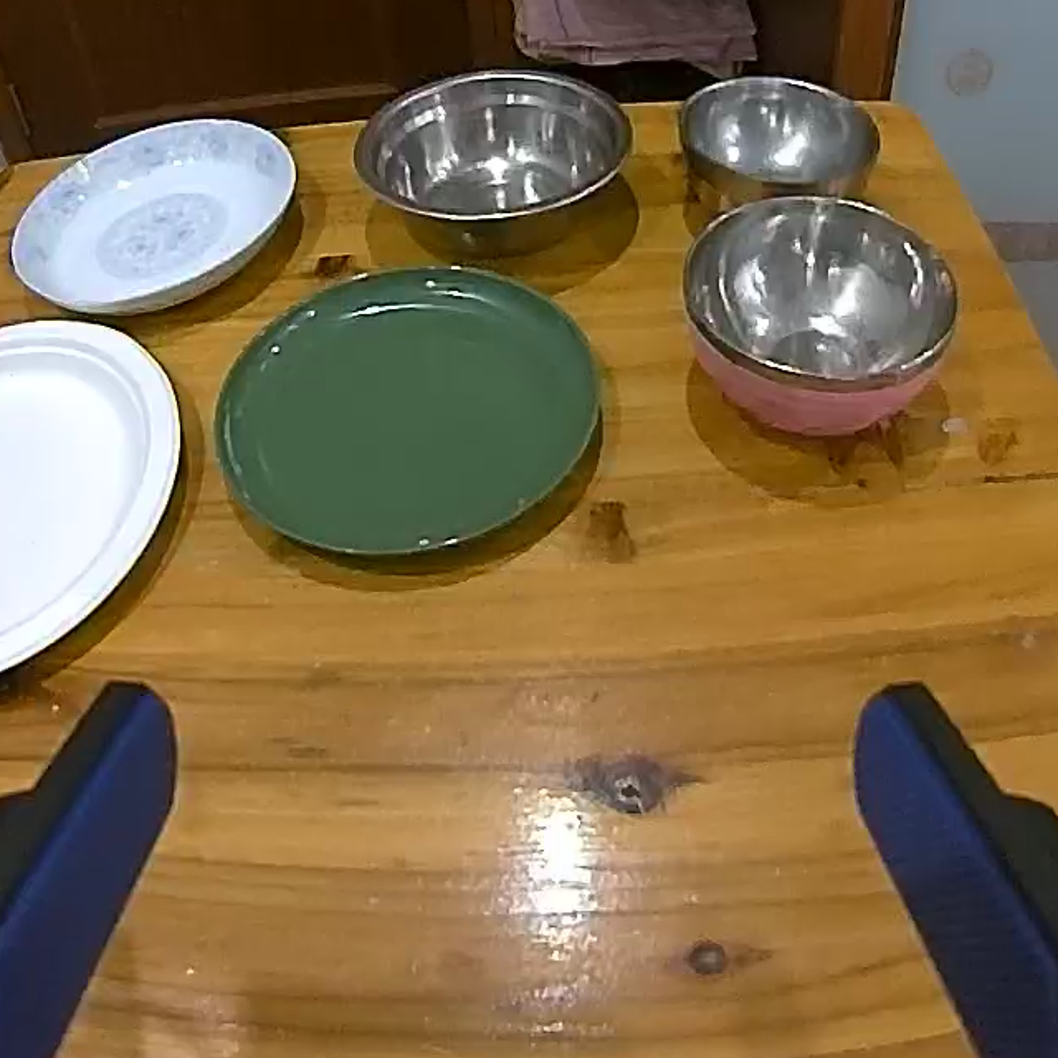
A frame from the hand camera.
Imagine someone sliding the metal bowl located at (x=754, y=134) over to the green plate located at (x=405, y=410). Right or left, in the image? Left.
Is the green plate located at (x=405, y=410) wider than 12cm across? Yes.
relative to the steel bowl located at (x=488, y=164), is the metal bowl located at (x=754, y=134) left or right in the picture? Right.
